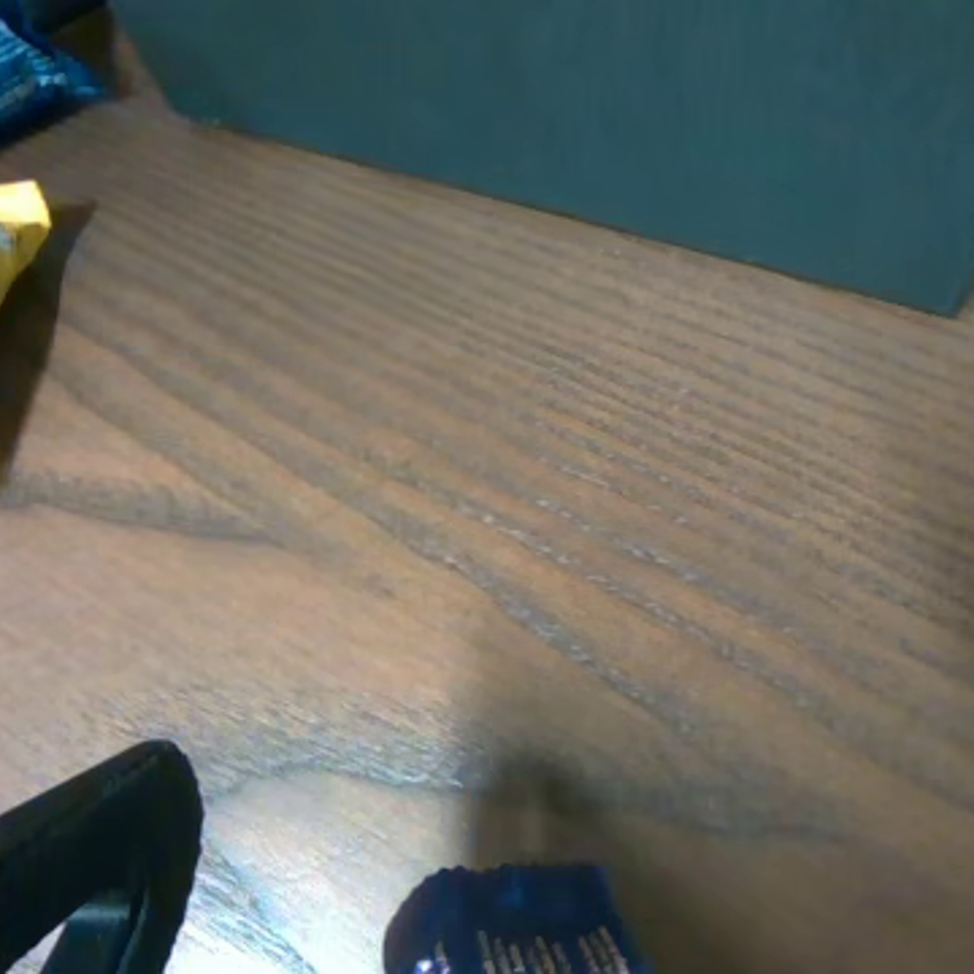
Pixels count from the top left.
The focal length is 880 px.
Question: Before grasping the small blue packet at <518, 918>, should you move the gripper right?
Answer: No.

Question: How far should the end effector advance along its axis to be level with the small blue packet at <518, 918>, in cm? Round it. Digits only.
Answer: 1

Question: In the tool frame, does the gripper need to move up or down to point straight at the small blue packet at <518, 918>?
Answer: down

